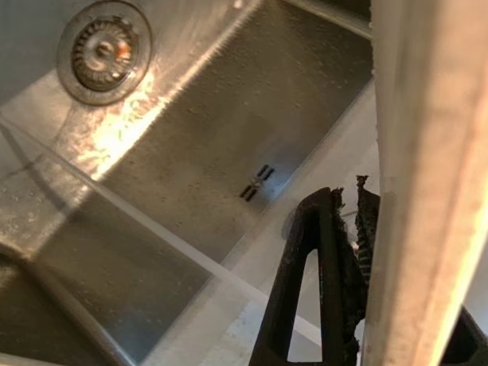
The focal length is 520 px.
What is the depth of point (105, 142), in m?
0.60
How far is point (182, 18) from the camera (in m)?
0.60
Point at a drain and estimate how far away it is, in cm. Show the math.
Location: (106, 43)
Endpoints: (104, 1), (104, 104)
Size in pixels = 104 − 1 = 103 px
Physical size ≈ 11.1 cm
Depth = focal length × physical size ÷ size in pixels = 520 × 11.1 ÷ 103 = 56.0 cm
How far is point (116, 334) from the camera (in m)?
0.55
